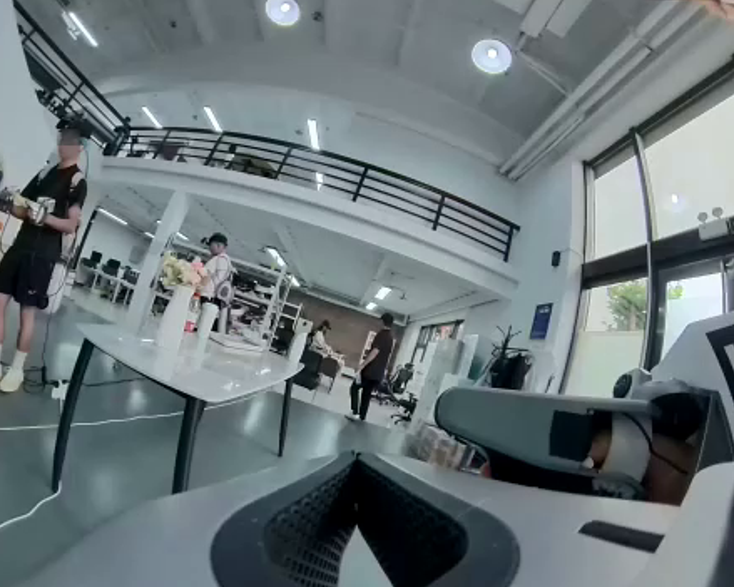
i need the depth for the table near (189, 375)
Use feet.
2.0 ft
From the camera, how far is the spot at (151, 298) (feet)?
10.9 ft
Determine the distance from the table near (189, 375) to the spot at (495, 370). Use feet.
9.8 ft
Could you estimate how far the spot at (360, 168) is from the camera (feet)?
13.6 ft
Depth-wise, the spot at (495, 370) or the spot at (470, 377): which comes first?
The spot at (495, 370)
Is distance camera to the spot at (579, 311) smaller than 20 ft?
Yes
